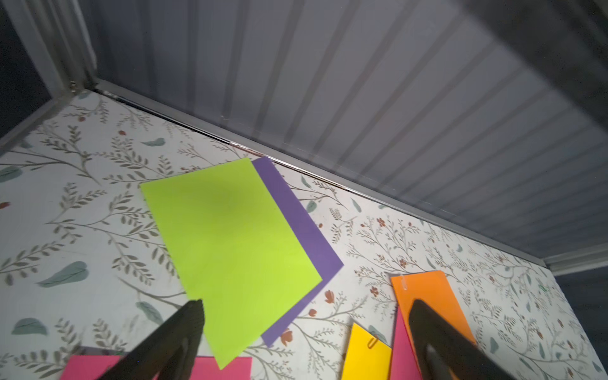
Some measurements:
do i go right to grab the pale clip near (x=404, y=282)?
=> Yes
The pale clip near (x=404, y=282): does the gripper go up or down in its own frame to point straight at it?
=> Go down.
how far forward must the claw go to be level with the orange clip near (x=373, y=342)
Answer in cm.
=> That'd be 10.6 cm.
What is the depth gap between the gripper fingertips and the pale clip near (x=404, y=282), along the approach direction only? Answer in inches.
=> Something like 7.6 in.
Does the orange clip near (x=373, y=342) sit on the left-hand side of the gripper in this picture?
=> No
